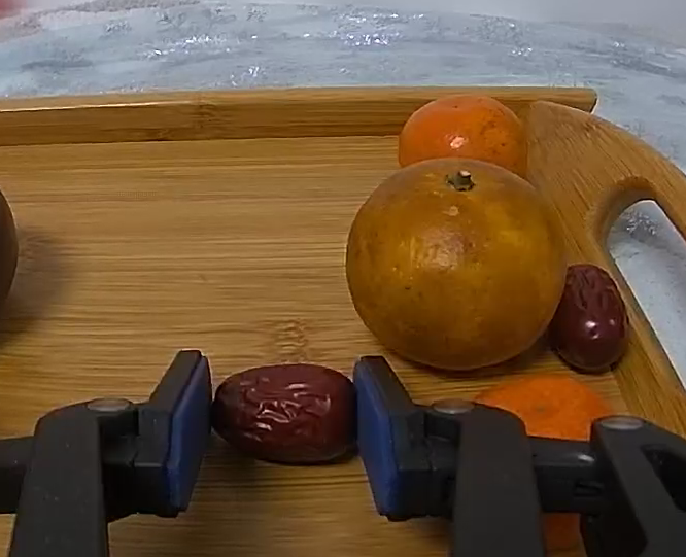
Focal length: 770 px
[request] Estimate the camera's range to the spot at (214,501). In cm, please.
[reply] roughly 15.5 centimeters
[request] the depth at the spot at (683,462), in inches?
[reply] roughly 3.3 inches
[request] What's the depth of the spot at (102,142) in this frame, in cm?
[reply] roughly 28.4 centimeters
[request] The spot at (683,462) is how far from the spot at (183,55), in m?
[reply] roughly 0.375 meters
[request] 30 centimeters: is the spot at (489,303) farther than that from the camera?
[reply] no
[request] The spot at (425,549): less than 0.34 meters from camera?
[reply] yes
